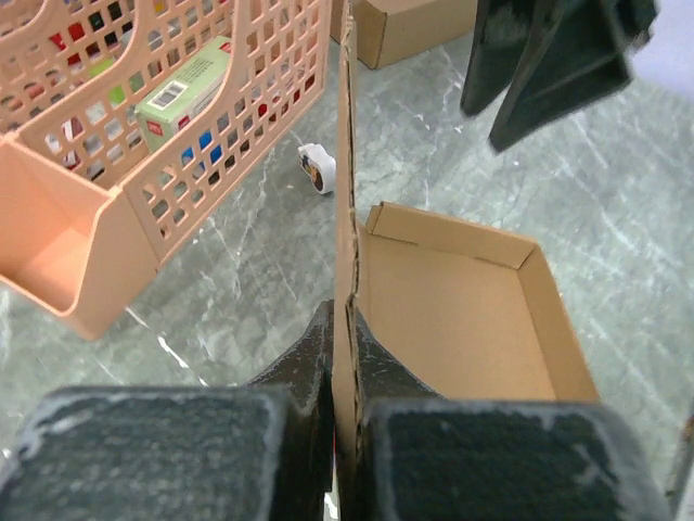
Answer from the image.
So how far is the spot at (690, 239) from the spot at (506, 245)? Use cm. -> 20.2 cm.
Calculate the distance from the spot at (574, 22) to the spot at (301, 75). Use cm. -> 23.6 cm.
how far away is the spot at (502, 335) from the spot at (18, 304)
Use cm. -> 33.5 cm.
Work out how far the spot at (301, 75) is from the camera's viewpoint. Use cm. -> 38.7 cm.
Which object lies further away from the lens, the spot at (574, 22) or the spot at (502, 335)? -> The spot at (502, 335).
